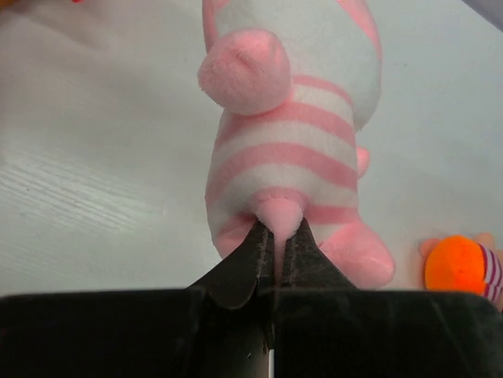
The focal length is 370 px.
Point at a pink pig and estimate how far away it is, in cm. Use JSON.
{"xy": [291, 67], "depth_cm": 13.9}
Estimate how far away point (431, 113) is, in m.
0.518
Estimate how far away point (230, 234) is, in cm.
13.8
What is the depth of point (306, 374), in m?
0.030
